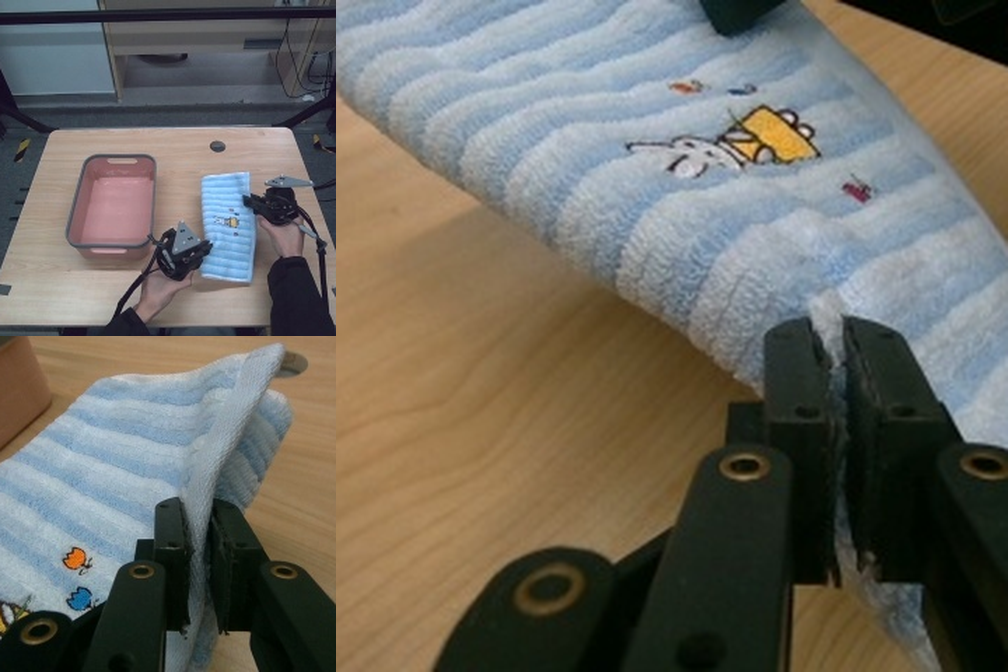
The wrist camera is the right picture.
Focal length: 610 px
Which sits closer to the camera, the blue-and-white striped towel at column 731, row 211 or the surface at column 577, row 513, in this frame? the blue-and-white striped towel at column 731, row 211
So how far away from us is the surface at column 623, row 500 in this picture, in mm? 175 mm
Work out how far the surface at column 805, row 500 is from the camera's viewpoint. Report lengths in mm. 77 mm
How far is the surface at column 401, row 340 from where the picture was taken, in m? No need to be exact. 0.22 m
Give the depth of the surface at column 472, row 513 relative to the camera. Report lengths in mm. 177 mm
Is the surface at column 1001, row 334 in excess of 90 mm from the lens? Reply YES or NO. YES
